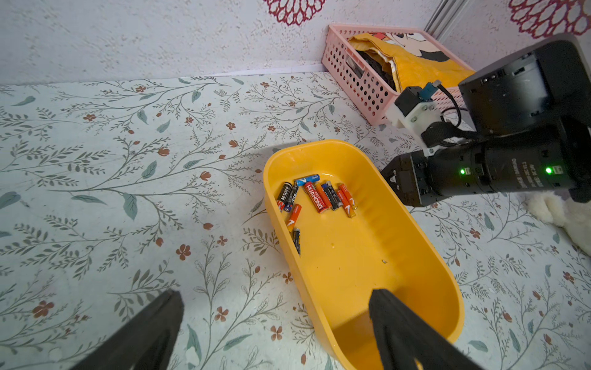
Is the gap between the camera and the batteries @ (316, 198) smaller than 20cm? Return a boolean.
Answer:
false
